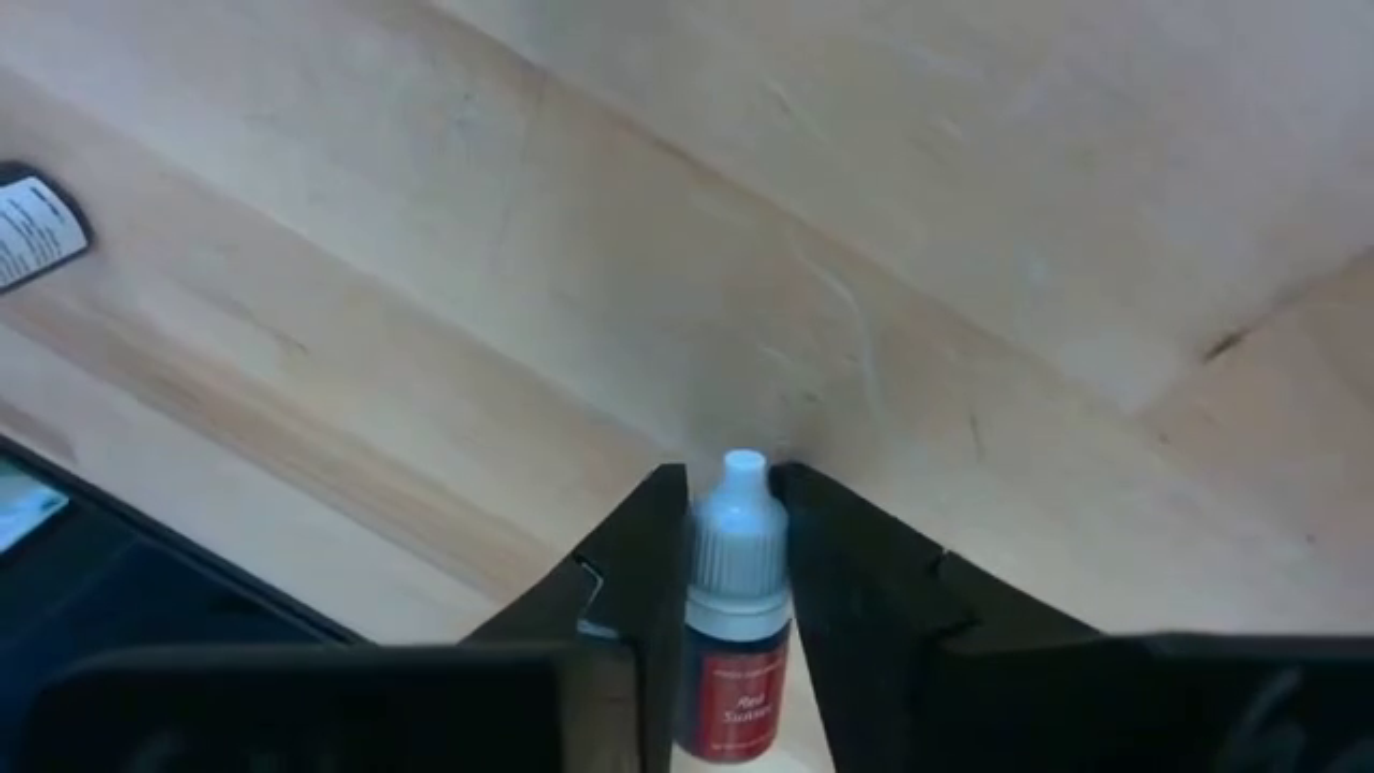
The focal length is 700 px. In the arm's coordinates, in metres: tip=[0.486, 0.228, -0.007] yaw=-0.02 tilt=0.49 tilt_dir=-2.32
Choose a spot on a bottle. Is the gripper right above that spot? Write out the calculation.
Bottle: at (737, 591)
Going straight down, the gripper lands at: (750, 504)
Error right in the picture ~ 0.003 m
Error up in the picture ~ 0.005 m, after correcting for the viewing angle (in raw pixels, the point is below the landing spot)
Picture right, in the arm's axes = (cos(yaw), sin(yaw)) = (cos(-0.02), sin(-0.02)) = (1.000, -0.020)
Picture up, in the arm's axes = (-sin(yaw), cos(yaw)) = (0.020, 1.000)
Move = error right * picture right + error up * picture up = 0.003 * (1.000, -0.020) + 0.005 * (0.020, 1.000) = (0.003, 0.005) m
Goal = tip + move = (0.486, 0.228) + (0.003, 0.005) = (0.489, 0.233) m
Distance to move = sqrt(0.003**2 + 0.005**2) = 0.006 m
Lined up (within 0.02 m)? 0.006 < 0.02, so yes
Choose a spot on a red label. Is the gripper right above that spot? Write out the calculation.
Red label: at (741, 677)
Going straight down, the gripper lands at: (750, 504)
Error right in the picture ~ 0.006 m
Error up in the picture ~ -0.007 m
Picture right, in the arm's axes = (cos(yaw), sin(yaw)) = (cos(-0.02), sin(-0.02)) = (1.000, -0.020)
Picture up, in the arm's axes = (-sin(yaw), cos(yaw)) = (0.020, 1.000)
Move = error right * picture right + error up * picture up = 0.006 * (1.000, -0.020) + (-0.007) * (0.020, 1.000) = (0.006, -0.007) m
Goal = tip + move = (0.486, 0.228) + (0.006, -0.007) = (0.492, 0.221) m
Distance to move = sqrt(0.006**2 + (-0.007)**2) = 0.009 m
Lined up (within 0.02 m)? 0.009 < 0.02, so yes
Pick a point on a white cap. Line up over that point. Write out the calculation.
White cap: at (741, 516)
Going straight down, the gripper lands at: (750, 504)
Error right in the picture ~ 0.001 m
Error up in the picture ~ 0.012 m
Picture right, in the arm's axes = (cos(yaw), sin(yaw)) = (cos(-0.02), sin(-0.02)) = (1.000, -0.020)
Picture up, in the arm's axes = (-sin(yaw), cos(yaw)) = (0.020, 1.000)
Move = error right * picture right + error up * picture up = 0.001 * (1.000, -0.020) + 0.012 * (0.020, 1.000) = (0.001, 0.012) m
Goal = tip + move = (0.486, 0.228) + (0.001, 0.012) = (0.487, 0.240) m
Distance to move = sqrt(0.001**2 + 0.012**2) = 0.012 m
Lined up before moving (within 0.02 m)? 0.012 < 0.02, so yes
